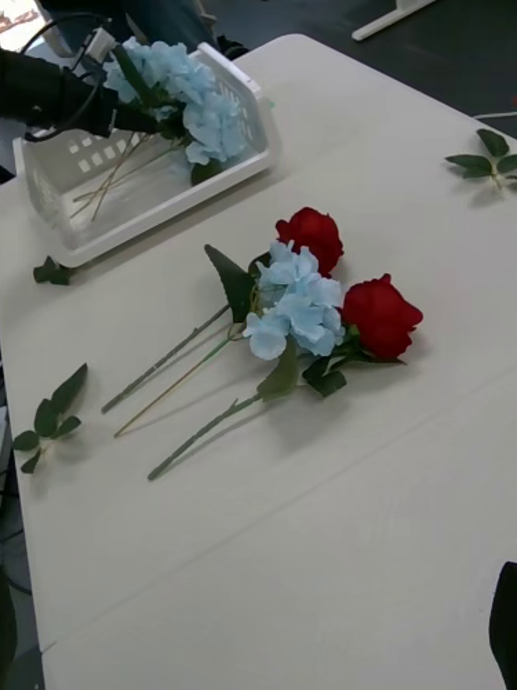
The distance separating the spot at column 229, row 522 and the blue heads located at column 186, row 98 is roughly 58.1 centimeters.
Given the spot at column 305, row 105 and the blue heads located at column 186, row 98, the farther one from the lens is the spot at column 305, row 105.
The estimated depth of the spot at column 229, row 522 from the camera is 49.1 centimeters.
For the spot at column 492, row 667 versus the spot at column 410, row 329, closer to the camera is the spot at column 492, row 667.
The distance between the lens and the spot at column 87, row 563 is 50.5 centimeters.
The spot at column 372, row 565 and the spot at column 414, row 236 differ in depth, and the closer of them is the spot at column 372, row 565.
